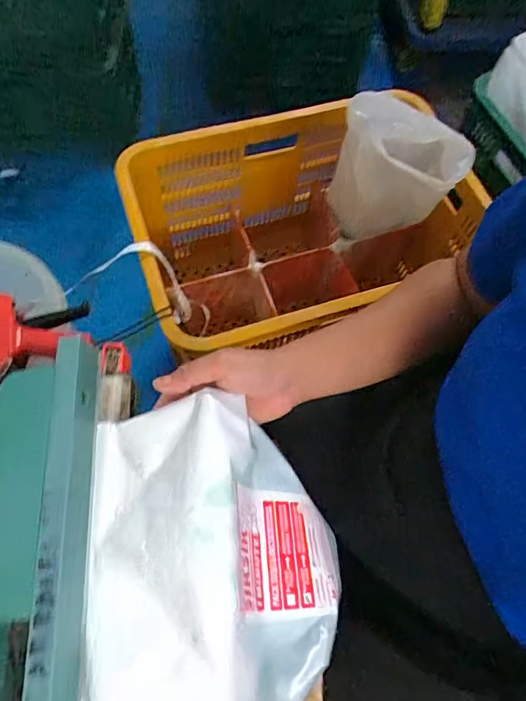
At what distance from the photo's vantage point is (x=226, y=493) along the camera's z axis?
1.116 feet

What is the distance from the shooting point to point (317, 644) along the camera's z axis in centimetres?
35.1

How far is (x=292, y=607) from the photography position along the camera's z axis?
1.176ft

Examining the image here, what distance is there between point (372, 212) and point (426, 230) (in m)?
0.110

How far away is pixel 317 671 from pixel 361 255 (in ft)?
2.130

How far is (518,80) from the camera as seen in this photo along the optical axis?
0.762 meters

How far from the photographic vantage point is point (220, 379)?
37.9 centimetres

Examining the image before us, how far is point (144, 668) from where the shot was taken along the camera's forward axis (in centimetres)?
28.0

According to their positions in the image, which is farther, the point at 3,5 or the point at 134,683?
the point at 3,5

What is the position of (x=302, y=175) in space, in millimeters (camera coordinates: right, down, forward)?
(74, -327, 868)

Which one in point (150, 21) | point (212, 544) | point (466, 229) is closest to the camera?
point (212, 544)

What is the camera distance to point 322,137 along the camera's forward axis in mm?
807

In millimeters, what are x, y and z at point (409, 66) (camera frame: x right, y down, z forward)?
(498, -967, 1576)

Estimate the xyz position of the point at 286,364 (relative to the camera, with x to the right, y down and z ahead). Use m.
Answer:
(0.020, 0.012, 0.394)

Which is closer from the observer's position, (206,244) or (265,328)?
(265,328)

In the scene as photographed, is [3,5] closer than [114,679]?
No

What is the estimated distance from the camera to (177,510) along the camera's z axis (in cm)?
34.0

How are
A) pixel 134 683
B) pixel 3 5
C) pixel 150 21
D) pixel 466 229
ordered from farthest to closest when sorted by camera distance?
pixel 3 5, pixel 466 229, pixel 150 21, pixel 134 683

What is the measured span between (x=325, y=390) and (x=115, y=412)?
7.38 inches

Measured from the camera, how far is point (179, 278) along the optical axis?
96.2 cm

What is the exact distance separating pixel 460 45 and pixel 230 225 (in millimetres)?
1515

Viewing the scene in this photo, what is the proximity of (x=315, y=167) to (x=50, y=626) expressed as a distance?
2.633ft

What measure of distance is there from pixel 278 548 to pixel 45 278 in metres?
0.505
